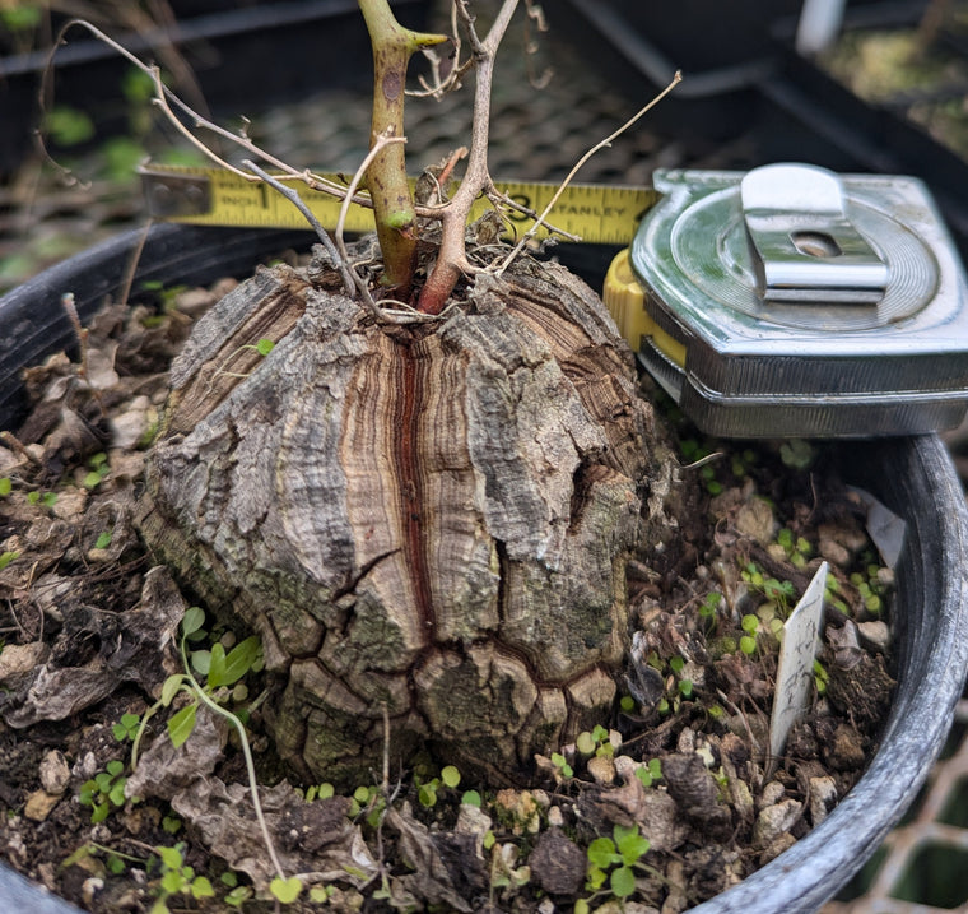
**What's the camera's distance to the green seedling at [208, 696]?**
23.0 cm.

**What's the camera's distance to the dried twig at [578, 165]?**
25.6 cm.

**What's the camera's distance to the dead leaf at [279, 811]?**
22.3 cm.

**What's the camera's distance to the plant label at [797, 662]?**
23.9 cm.

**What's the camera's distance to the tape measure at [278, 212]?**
32.2 cm.

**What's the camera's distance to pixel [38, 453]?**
27.4 cm.

